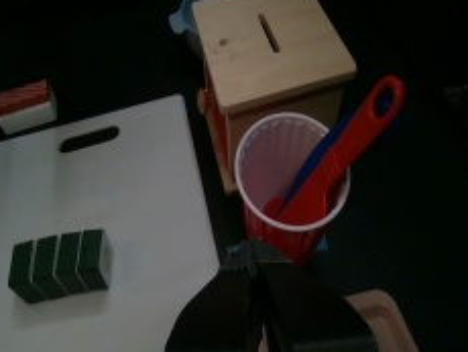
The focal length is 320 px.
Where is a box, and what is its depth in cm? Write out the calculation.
Position in the image: (271, 47)
Endpoints: (197, 102), (349, 55)
Span in pixels = √((349 − 197)² + (102 − 55)²) = 159 px
Real span ≈ 17.7 cm
Depth = focal length × real span ÷ span in pixels = 320 × 17.7 ÷ 159 = 35.6 cm
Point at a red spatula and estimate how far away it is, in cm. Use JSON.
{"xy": [310, 204], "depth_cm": 28.6}
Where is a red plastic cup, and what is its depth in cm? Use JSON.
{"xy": [269, 157], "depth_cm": 32.7}
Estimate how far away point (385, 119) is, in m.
0.225
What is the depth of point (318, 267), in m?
0.364
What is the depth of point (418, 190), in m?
0.412
